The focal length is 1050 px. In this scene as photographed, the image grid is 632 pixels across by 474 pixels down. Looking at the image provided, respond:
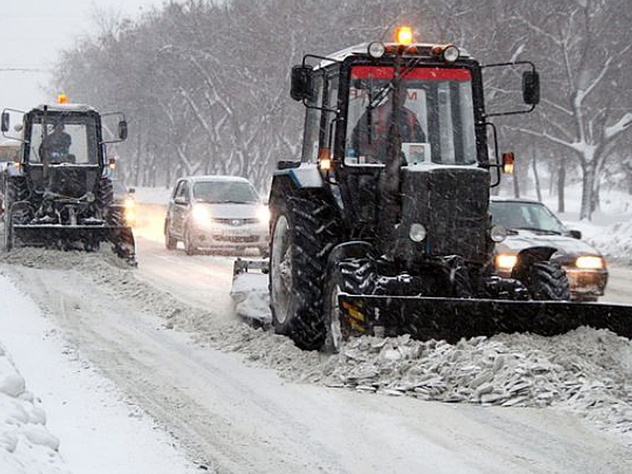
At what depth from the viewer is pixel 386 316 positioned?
7.87 m

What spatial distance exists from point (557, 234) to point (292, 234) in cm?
661

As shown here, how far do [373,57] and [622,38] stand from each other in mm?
28339

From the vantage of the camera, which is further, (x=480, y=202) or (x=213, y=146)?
(x=213, y=146)

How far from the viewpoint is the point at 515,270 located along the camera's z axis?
9.29 metres

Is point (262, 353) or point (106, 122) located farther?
point (106, 122)

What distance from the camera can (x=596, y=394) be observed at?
727 centimetres

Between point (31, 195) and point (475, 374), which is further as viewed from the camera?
point (31, 195)

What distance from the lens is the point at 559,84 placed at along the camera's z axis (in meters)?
37.9

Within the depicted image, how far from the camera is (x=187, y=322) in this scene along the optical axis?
11.2 metres

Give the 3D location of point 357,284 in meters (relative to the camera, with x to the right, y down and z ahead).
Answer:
(0.32, 0.37, 8.30)

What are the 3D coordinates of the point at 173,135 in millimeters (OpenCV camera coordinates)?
(-8345, -5906, 61673)

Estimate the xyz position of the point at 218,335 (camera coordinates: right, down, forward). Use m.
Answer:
(-0.95, 0.96, 10.27)

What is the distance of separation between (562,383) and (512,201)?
8450 mm

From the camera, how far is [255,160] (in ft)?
198

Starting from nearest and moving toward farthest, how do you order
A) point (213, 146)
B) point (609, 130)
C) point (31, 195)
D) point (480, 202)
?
point (480, 202) < point (31, 195) < point (609, 130) < point (213, 146)

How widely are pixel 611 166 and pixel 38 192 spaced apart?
5518cm

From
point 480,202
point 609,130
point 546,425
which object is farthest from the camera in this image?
point 609,130

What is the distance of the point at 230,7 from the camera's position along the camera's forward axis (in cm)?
5257

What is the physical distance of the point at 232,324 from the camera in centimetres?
1080

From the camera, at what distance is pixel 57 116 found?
19.5 meters

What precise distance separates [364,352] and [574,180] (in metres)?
69.2

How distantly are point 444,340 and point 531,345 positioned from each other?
64cm
